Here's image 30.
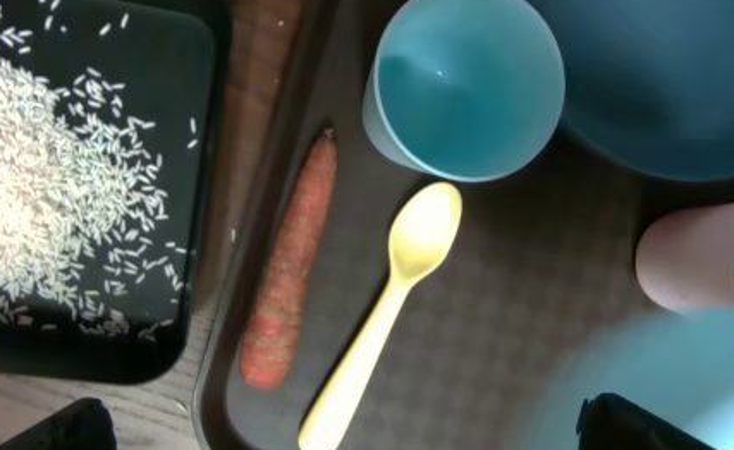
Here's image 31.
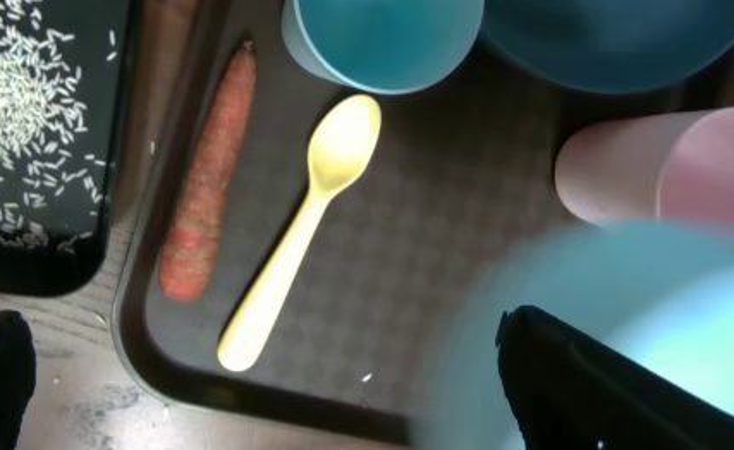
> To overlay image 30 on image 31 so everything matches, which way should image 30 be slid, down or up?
up
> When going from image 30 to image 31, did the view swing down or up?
down
